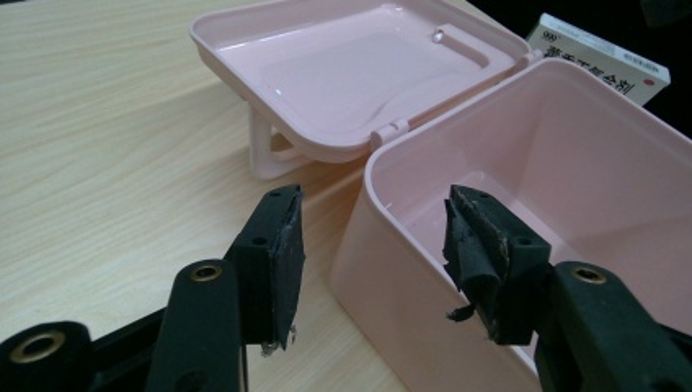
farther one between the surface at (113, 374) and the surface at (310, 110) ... the surface at (310, 110)
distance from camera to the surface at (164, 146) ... 29.7 centimetres
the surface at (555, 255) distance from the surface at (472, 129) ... 15.3 centimetres
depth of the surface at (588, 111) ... 26.1 centimetres
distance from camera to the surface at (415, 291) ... 16.2 centimetres
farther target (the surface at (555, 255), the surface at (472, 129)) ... the surface at (555, 255)
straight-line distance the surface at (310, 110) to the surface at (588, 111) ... 20.6 centimetres
